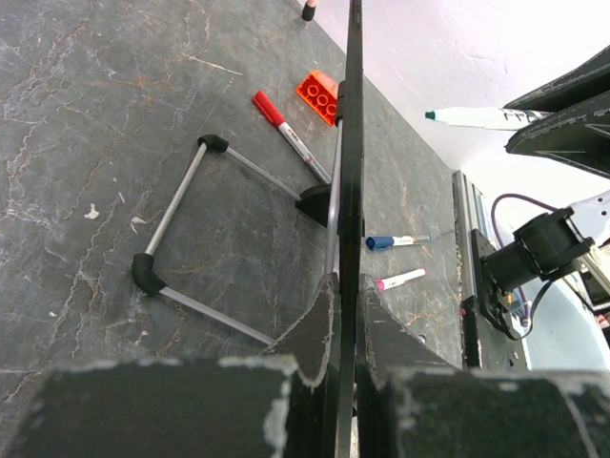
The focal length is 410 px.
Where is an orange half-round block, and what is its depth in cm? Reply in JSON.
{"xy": [317, 90], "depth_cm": 50.2}
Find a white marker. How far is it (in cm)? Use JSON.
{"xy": [387, 283], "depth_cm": 41.0}
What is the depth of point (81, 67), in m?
0.282
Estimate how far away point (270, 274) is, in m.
0.309
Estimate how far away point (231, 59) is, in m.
0.434
